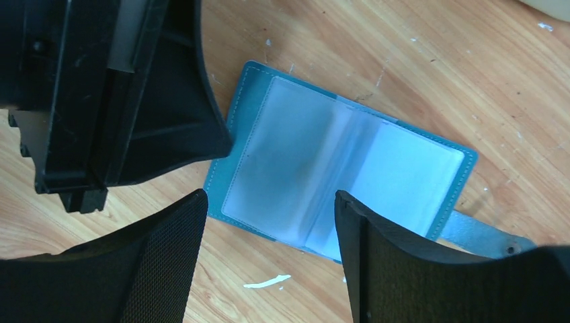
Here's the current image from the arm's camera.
> Tell me the distance from the viewpoint to point (493,47). Don't use digits.
eighteen centimetres
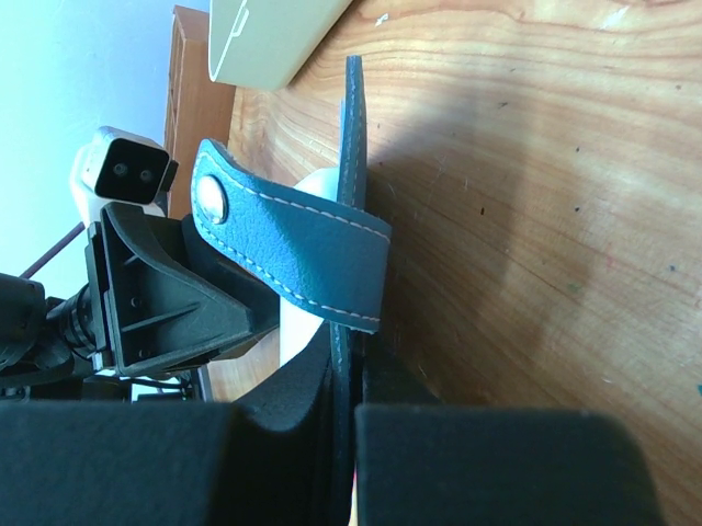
> Tell me the distance from the viewpoint to point (177,471). Don't use digits.
three centimetres
